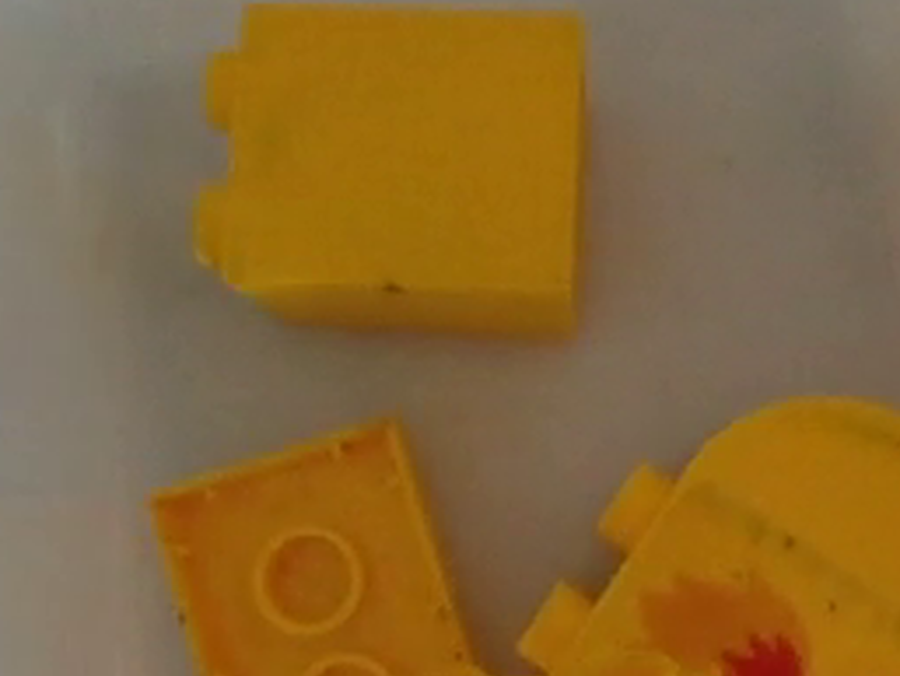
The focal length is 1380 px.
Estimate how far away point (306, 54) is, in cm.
15.1
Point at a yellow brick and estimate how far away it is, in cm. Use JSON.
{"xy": [404, 141], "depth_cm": 14.9}
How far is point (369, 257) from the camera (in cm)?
14.8
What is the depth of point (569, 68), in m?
0.150
